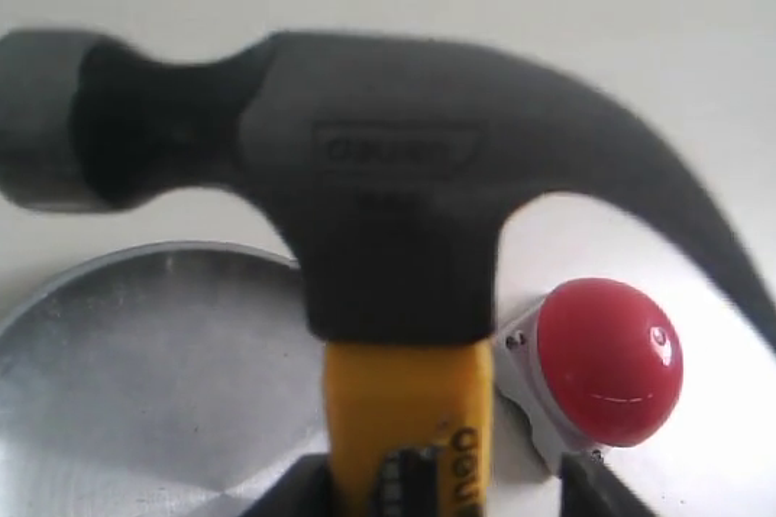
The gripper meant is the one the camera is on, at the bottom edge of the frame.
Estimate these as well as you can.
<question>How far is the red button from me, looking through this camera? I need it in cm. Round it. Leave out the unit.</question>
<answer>34</answer>
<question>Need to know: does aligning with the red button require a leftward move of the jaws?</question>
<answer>No</answer>
